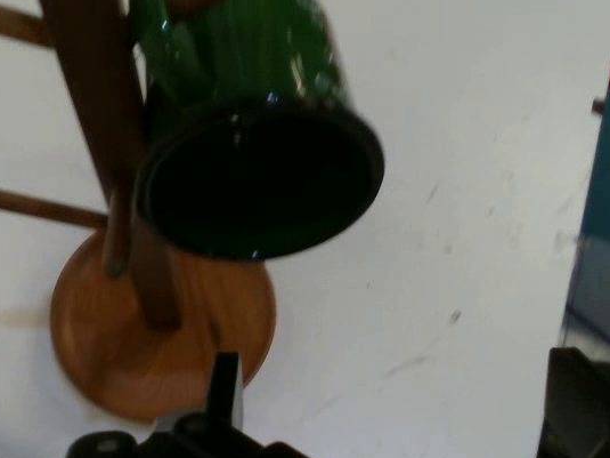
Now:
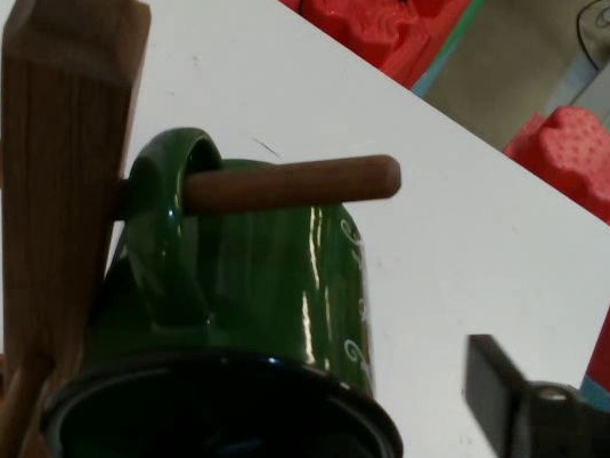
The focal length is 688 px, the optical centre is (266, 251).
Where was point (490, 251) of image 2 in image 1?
[494, 12]
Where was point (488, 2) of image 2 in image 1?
out of view
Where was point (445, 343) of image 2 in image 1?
[469, 107]
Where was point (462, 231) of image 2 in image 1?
[463, 2]
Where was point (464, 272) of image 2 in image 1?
[473, 39]
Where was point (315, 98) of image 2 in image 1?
out of view
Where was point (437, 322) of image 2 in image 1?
[457, 92]
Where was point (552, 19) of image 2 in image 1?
out of view
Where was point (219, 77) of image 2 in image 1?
out of view
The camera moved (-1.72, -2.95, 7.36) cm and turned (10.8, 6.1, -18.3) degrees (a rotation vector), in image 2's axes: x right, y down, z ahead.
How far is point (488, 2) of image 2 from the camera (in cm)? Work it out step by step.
In image 1: out of view, so can't triangulate
Estimated depth ~ 200.4 cm
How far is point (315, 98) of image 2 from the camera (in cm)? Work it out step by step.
In image 1: out of view, so can't triangulate
Estimated depth ~ 62.8 cm
